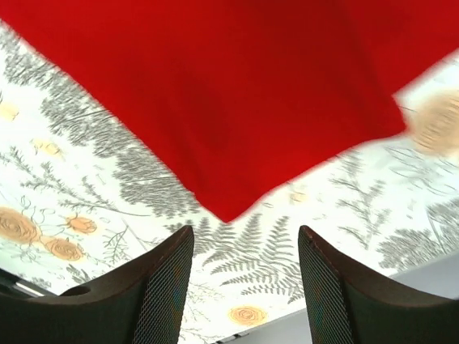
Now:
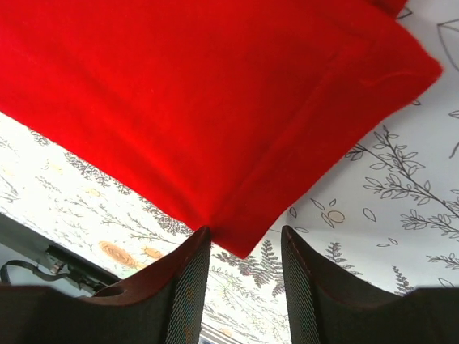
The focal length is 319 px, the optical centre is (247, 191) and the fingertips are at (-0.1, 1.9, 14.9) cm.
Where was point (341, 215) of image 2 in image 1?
[302, 196]
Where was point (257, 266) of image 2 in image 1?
[207, 236]
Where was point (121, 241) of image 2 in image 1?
[38, 209]
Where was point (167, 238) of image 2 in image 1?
[119, 207]
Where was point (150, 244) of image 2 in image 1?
[86, 213]
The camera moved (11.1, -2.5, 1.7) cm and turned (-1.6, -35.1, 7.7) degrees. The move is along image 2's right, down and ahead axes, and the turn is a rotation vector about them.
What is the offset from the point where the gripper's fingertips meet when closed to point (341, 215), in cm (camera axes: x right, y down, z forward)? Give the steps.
Match in image 1: (302, 196)
Lens distortion: small
With the camera's turn undone = (302, 196) rotated by (1.6, 35.1, -7.7) degrees = (563, 160)
Shift in x = 563 − 341 = 222 px
Pixels from centre = 563 − 247 = 316 px
Depth = (focal length × move right − pixels from centre × move ahead) / shift = (319 × 11.1 − 316 × 1.7) / 222 = (3540.9 − 537.2) / 222 = 3003.7 / 222 = 13.5 cm
Right of the camera = (x − centre x) × depth / focal length = (341 − 247) × 13.5 / 319 = 4.0 cm
Down from the camera = (y − centre y) × depth / focal length = (215 − 191) × 13.5 / 319 = 1.0 cm
Offset = (right, down, depth) − fingertips = (4.0, 1.0, 13.5) − (-0.1, 1.9, 14.9) = (4.1, -0.9, -1.4) cm
Between the fingers? maybe
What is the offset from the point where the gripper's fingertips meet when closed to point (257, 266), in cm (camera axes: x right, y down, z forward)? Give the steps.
Match in image 1: (207, 236)
Lens distortion: small
With the camera's turn undone = (207, 236) rotated by (1.6, 35.1, -7.7) degrees = (423, 223)
Shift in x = 423 − 257 = 166 px
Pixels from centre = 423 − 247 = 176 px
Depth = (focal length × move right − pixels from centre × move ahead) / shift = (319 × 11.1 − 176 × 1.7) / 166 = (3540.9 − 299.2) / 166 = 3241.7 / 166 = 19.5 cm
Right of the camera = (x − centre x) × depth / focal length = (257 − 247) × 19.5 / 319 = 0.6 cm
Down from the camera = (y − centre y) × depth / focal length = (266 − 191) × 19.5 / 319 = 4.6 cm
Offset = (right, down, depth) − fingertips = (0.6, 4.6, 19.5) − (-0.1, 1.9, 14.9) = (0.7, 2.7, 4.6) cm
Between the fingers? no
